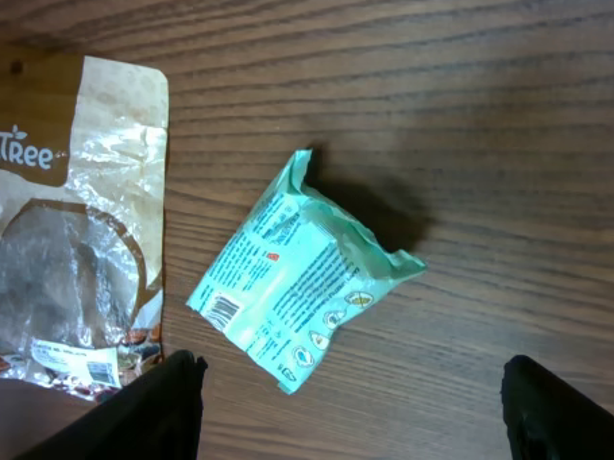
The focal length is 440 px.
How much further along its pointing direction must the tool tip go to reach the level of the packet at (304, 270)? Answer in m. 0.096 meters
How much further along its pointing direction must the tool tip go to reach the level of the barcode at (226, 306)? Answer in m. 0.117 meters
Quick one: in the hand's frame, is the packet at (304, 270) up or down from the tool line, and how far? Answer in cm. 3.3 centimeters down
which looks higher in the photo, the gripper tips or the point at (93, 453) the gripper tips
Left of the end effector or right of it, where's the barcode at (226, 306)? left
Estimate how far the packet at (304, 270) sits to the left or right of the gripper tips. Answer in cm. 2.6 centimeters left
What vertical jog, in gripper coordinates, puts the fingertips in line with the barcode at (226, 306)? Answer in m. 0.068 meters down
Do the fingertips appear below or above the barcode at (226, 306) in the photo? below
